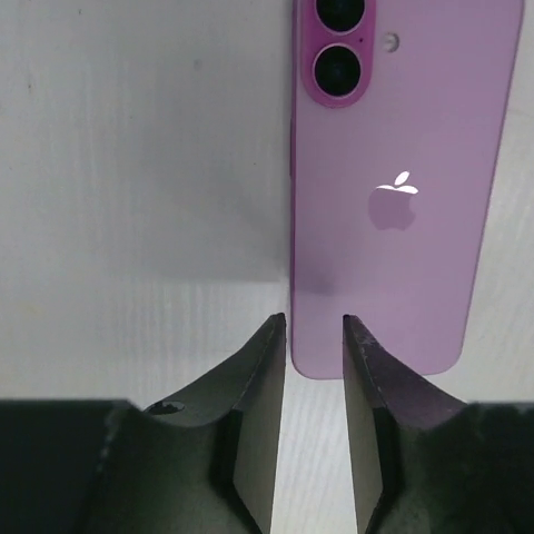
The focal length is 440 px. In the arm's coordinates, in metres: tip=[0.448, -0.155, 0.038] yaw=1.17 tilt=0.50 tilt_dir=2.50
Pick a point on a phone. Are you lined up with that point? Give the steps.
Phone: pixel (403, 80)
Going straight down, the gripper lands at: (307, 296)
Offset right in the image ≈ 0.033 m
Offset up in the image ≈ 0.077 m
Image right, in the arm's axes = (cos(yaw), sin(yaw)) = (cos(1.17), sin(1.17)) = (0.390, 0.921)
Image up, in the arm's axes = (-sin(yaw), cos(yaw)) = (-0.921, 0.390)
Move = offset right × image right + offset up × image up = 0.033 × (0.390, 0.921) + 0.077 × (-0.921, 0.390) = (-0.058, 0.060) m
Target = tip + move = (0.448, -0.155) + (-0.058, 0.060) = (0.390, -0.095) m
Length of the move = √((-0.058)² + 0.060²) = 0.083 m
Lined up (within 0.02 m)? 0.083 ≥ 0.02, so no
